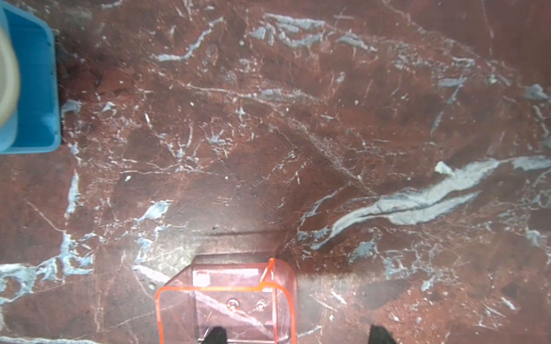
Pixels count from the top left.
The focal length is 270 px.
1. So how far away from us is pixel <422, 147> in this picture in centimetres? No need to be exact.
13
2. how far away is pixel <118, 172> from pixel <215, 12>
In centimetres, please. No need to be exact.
9
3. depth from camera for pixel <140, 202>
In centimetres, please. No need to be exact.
15
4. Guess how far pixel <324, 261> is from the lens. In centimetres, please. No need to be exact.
14
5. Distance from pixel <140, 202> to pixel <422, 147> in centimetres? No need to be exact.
15
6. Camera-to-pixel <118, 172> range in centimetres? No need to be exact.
15
